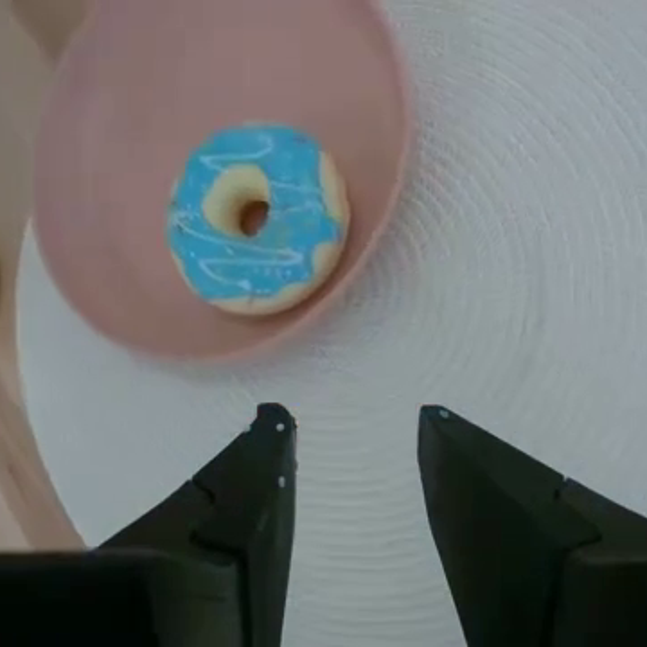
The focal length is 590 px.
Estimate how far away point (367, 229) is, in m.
0.241
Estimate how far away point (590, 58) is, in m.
0.229
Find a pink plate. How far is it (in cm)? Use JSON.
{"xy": [182, 69], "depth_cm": 29.2}
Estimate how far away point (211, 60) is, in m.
0.287
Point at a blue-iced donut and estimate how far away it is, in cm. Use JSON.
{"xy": [254, 272], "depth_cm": 24.0}
